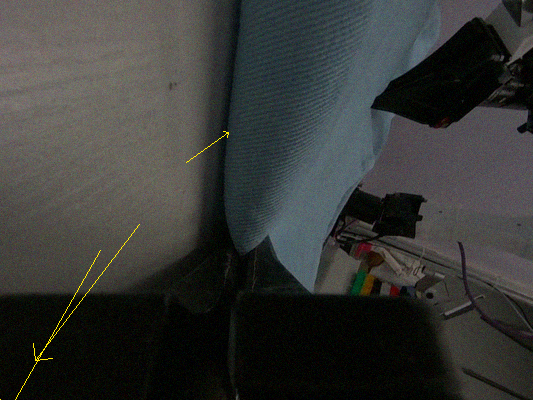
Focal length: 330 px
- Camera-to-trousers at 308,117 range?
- Maybe 3.8 in.
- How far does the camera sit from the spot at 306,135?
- About 3.9 in.
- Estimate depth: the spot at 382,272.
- I'd estimate 79.4 in.
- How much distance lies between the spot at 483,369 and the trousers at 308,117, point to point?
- I get 155.7 in.
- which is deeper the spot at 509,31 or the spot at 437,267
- I think the spot at 437,267.
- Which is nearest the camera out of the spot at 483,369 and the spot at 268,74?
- That's the spot at 268,74.
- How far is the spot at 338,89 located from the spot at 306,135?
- 0.6 in
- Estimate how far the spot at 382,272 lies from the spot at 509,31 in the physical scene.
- It's about 73.9 in.
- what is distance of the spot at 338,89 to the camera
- 3.8 in.
